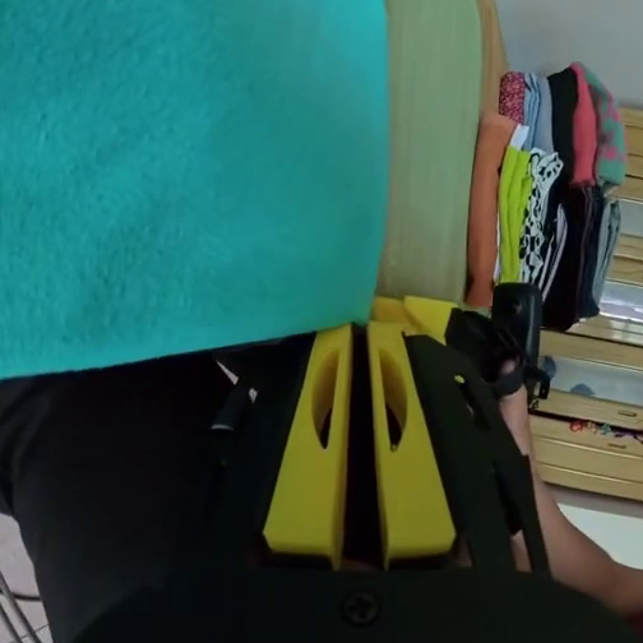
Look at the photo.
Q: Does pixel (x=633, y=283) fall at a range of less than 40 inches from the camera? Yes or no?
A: no
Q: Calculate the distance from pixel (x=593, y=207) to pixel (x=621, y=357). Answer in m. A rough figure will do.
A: approximately 1.07 metres
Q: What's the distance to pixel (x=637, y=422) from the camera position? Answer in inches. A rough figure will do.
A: approximately 62 inches
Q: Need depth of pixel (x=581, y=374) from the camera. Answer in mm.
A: approximately 1844 millimetres
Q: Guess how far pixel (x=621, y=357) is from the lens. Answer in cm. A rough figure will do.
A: approximately 169 centimetres
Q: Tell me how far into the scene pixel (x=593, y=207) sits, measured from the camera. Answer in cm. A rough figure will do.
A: approximately 124 centimetres
